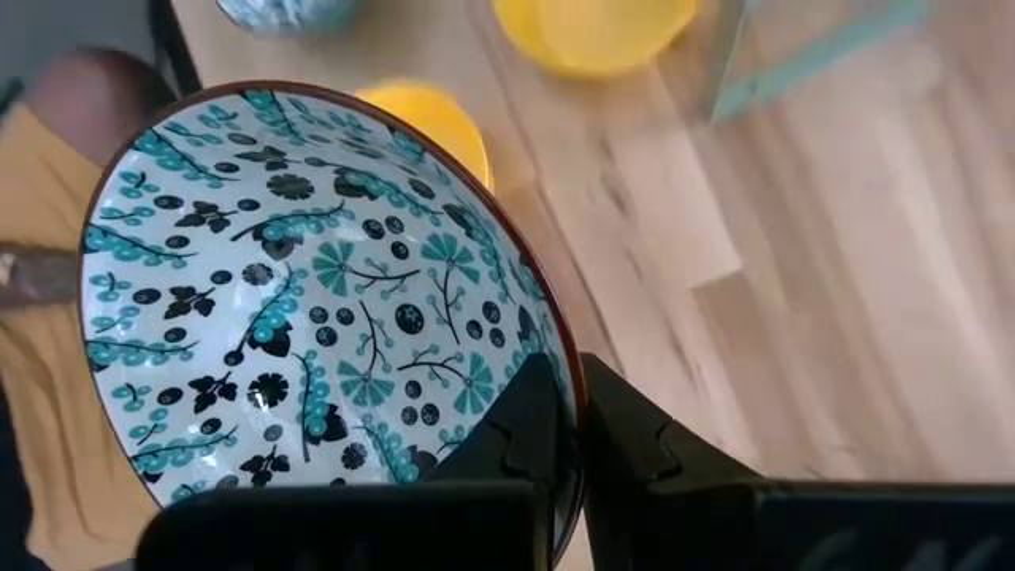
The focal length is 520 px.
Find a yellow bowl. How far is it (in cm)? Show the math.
Location: (590, 38)
Opposite edges: (509, 38), (673, 38)
Size in the image = 673 - 509 = 164 px
Real size ≈ 9.4 cm
Depth = focal length * real size / size in the image = 520 * 9.4 / 164 = 29.8 cm
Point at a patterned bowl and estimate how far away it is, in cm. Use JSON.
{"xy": [319, 306], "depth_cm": 15.5}
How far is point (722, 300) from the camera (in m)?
0.305
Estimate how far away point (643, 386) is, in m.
0.321
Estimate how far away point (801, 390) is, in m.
0.294
